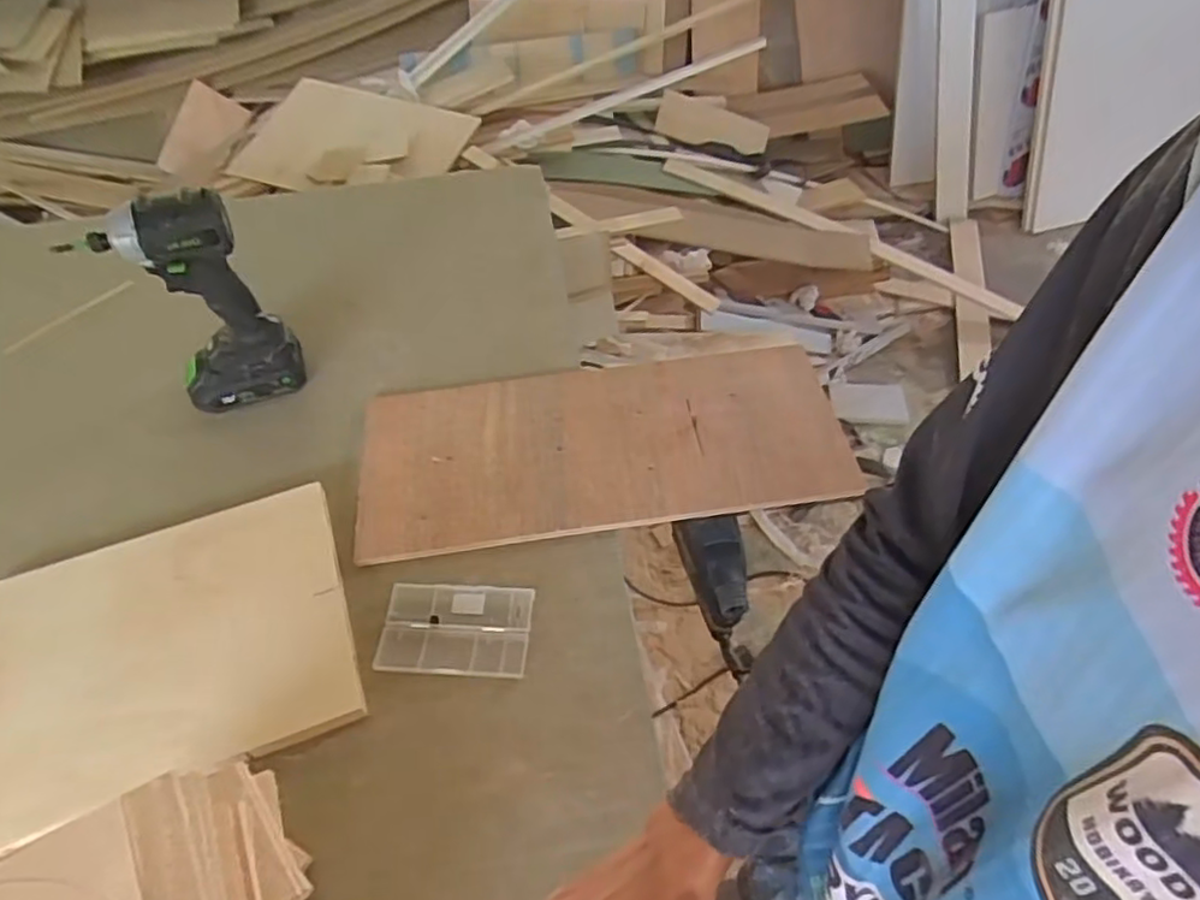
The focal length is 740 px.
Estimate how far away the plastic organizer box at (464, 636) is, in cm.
64.2
